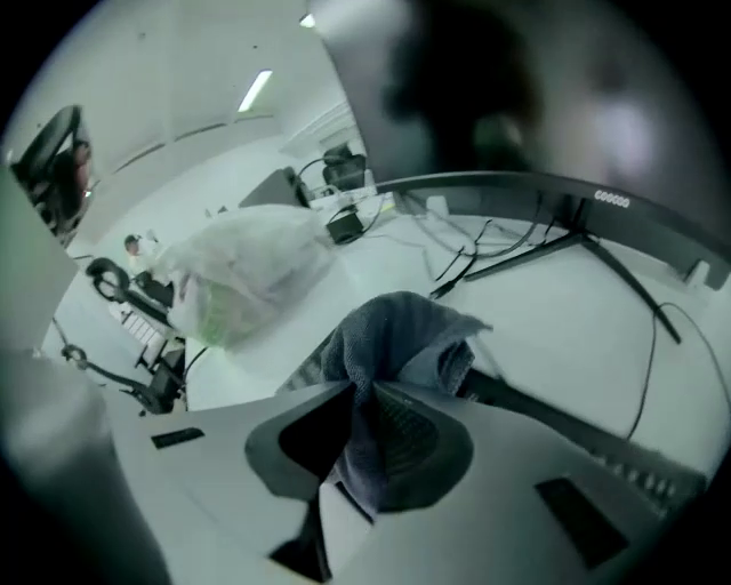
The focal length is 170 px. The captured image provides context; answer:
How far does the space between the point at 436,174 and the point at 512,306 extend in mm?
179

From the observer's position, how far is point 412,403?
7.2 centimetres

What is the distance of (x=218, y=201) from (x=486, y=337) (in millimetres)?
4810

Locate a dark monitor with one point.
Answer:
(515, 103)

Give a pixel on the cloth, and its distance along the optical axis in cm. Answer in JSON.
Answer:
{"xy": [393, 333], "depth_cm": 10.9}

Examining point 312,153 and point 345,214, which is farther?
point 312,153

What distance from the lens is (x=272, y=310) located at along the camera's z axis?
252 mm

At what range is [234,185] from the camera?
3.00 m

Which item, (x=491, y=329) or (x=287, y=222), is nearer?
(x=491, y=329)

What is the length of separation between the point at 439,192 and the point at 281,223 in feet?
0.96

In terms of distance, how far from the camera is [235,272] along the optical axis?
0.20 metres

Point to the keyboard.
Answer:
(549, 423)

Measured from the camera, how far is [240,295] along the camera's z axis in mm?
212

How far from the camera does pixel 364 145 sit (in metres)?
0.20

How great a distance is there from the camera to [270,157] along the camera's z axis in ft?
10.72

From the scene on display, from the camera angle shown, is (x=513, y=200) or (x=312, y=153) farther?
(x=312, y=153)

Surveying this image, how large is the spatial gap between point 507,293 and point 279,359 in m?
0.29

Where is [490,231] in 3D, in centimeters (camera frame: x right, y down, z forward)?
(22.4, -11.2, 26.1)

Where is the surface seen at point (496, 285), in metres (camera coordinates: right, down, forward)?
(0.159, -0.011, 0.181)

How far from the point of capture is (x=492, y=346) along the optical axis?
0.14 m
